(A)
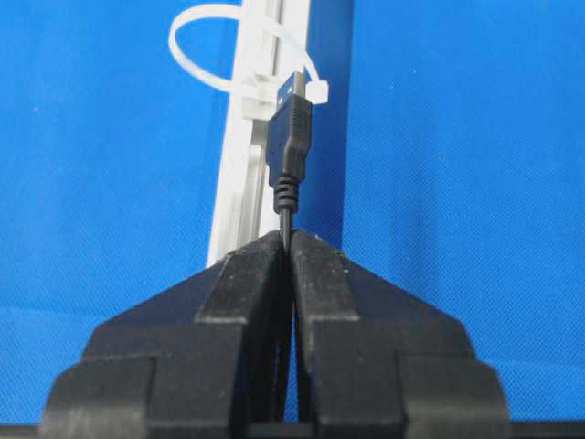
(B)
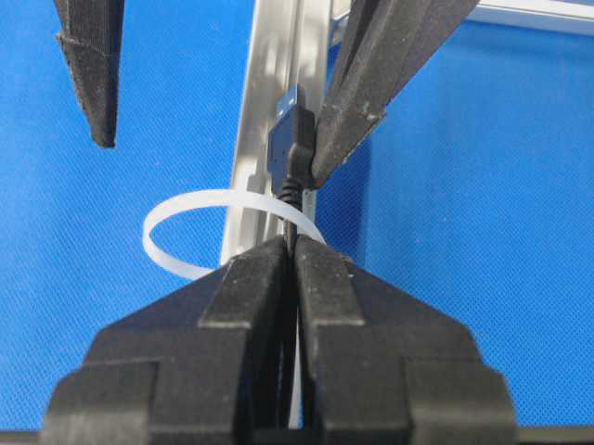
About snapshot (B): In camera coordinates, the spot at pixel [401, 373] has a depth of 70 millimetres.
